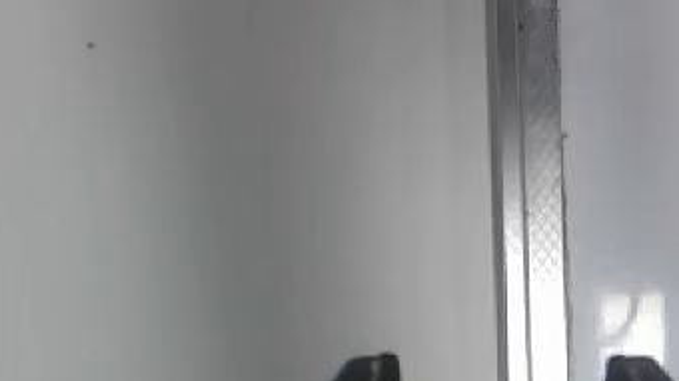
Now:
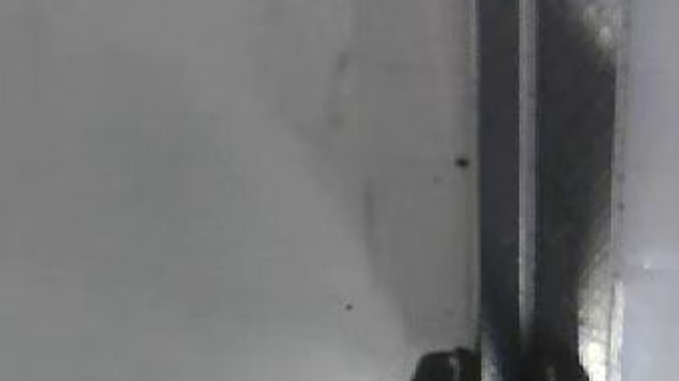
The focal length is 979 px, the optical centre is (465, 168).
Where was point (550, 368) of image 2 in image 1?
on the gripper
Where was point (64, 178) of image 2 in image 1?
out of view
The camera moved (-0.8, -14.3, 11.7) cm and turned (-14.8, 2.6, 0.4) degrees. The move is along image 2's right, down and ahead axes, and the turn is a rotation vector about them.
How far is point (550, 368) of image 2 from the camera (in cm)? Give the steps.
Match in image 1: it moves with the camera, so can't triangulate
Estimated depth ≈ 11.1 cm
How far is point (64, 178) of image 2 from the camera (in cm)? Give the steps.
Match in image 1: out of view, so can't triangulate
Estimated depth ≈ 13.0 cm
